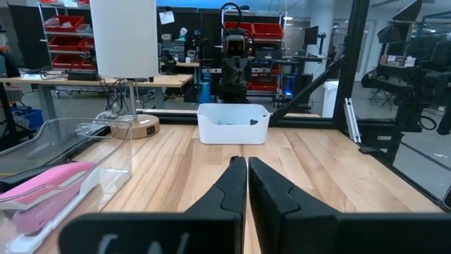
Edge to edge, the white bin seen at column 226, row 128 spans 18.5 cm.
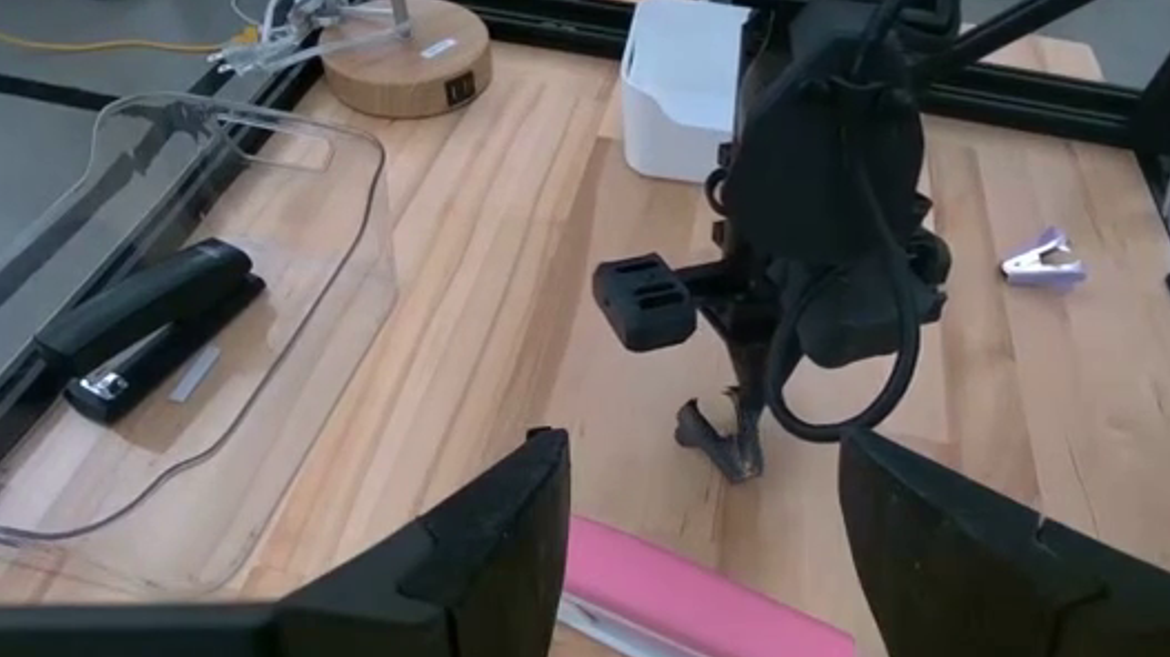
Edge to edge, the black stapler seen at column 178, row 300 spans 5.6 cm.
